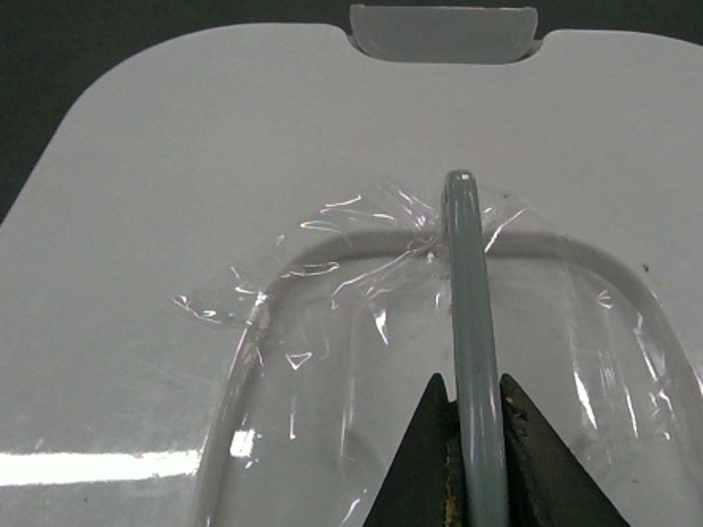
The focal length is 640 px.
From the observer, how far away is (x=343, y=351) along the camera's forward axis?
13.6 cm

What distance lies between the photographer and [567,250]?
0.484 ft

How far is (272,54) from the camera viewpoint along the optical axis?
0.20 m

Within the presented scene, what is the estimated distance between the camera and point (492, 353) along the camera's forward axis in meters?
0.09

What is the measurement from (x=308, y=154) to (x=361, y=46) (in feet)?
0.17

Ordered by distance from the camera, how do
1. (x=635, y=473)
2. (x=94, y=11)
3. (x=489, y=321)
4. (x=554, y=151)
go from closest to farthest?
1. (x=489, y=321)
2. (x=635, y=473)
3. (x=554, y=151)
4. (x=94, y=11)

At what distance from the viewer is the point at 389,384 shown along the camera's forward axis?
131 mm

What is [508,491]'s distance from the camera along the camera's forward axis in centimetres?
7.6

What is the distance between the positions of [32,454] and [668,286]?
13.3 centimetres

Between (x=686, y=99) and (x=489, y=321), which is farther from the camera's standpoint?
(x=686, y=99)

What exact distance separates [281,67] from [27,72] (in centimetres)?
43.9

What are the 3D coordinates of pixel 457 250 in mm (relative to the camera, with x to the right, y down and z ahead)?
(17, -2, 101)

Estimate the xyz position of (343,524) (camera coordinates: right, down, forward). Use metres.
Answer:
(-0.001, 0.046, 0.114)

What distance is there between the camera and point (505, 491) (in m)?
0.07

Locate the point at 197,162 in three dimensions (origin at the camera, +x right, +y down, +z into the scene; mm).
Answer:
(-40, -26, 171)

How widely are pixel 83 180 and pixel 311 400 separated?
8.6 centimetres

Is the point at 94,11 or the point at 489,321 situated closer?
the point at 489,321

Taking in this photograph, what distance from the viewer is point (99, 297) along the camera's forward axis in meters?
0.14

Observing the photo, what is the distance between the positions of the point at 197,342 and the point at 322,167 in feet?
0.19

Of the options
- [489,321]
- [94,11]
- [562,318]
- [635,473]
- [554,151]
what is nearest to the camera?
[489,321]

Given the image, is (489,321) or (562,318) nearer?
(489,321)

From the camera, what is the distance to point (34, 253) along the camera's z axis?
6.03 inches
